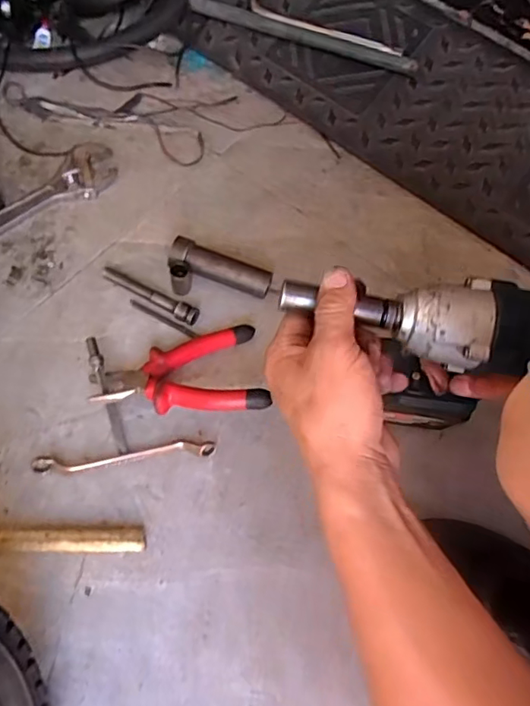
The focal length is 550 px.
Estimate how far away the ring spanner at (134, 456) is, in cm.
57.4
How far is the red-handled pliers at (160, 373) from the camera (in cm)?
60.3
